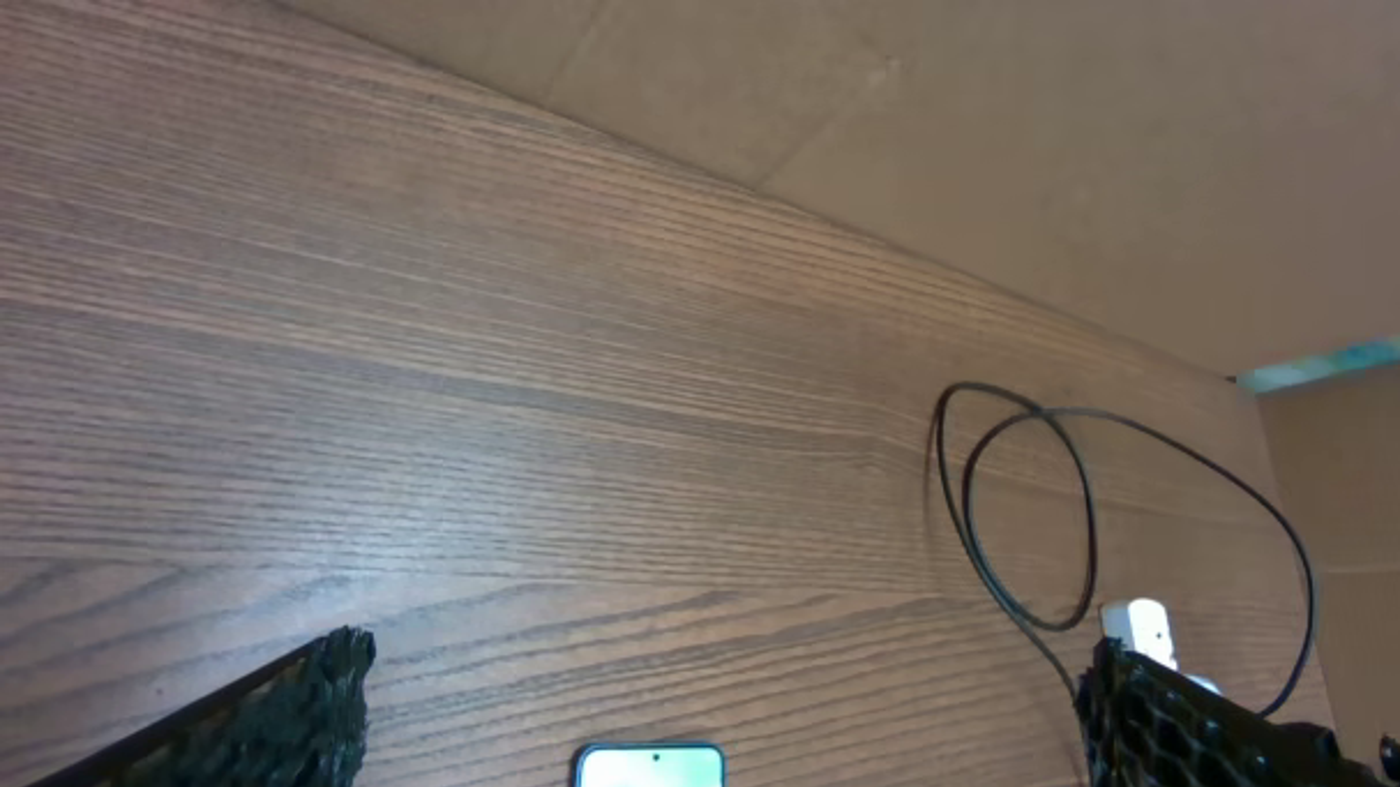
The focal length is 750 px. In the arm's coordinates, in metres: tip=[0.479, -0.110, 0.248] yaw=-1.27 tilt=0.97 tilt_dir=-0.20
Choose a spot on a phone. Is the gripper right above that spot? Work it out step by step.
Phone: pixel (649, 785)
Going straight down, the gripper lands at: (359, 683)
Gap right in the picture: about 0.125 m
Gap up in the picture: about -0.042 m
Picture right, in the arm's axes = (cos(yaw), sin(yaw)) = (cos(-1.27), sin(-1.27)) = (0.296, -0.955)
Picture up, in the arm's axes = (-sin(yaw), cos(yaw)) = (0.955, 0.296)
Move = gap right * picture right + gap up * picture up = 0.125 * (0.296, -0.955) + (-0.042) * (0.955, 0.296) = (-0.003, -0.132) m
New position = tip + move = (0.479, -0.110) + (-0.003, -0.132) = (0.476, -0.242) m
Length of the move = sqrt((-0.003)^2 + (-0.132)^2) = 0.132 m
Lined up (within 0.02 m)? 0.132 >= 0.02, so no
